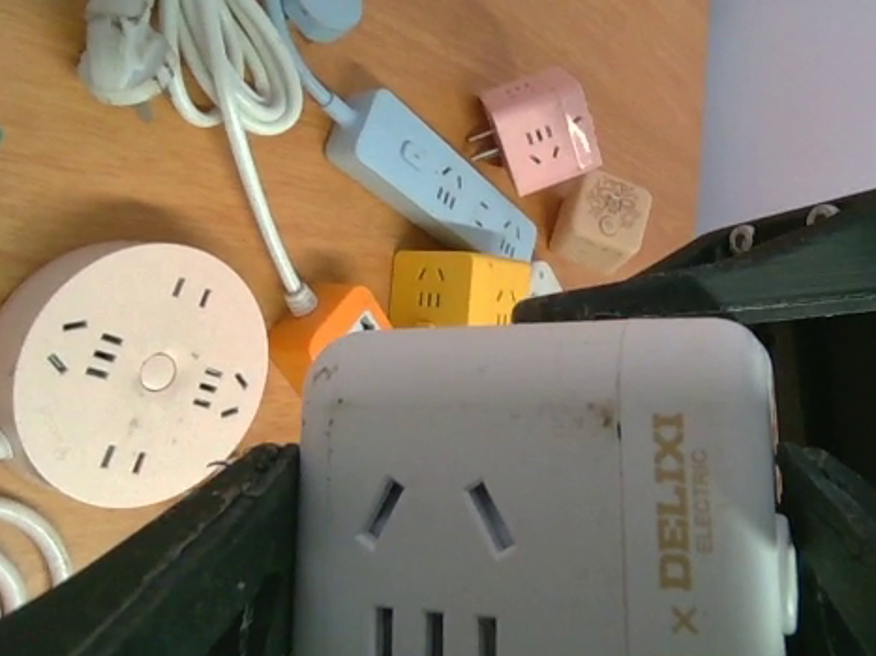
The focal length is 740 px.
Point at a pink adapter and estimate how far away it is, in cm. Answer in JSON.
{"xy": [537, 130], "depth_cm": 45.7}
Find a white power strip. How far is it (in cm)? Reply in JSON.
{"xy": [503, 430], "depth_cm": 8.0}
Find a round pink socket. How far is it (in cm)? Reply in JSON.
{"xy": [119, 373], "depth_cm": 26.8}
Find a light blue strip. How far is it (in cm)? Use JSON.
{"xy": [432, 173], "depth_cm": 41.8}
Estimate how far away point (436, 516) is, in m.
0.081
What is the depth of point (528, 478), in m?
0.078
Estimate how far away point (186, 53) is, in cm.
30.4
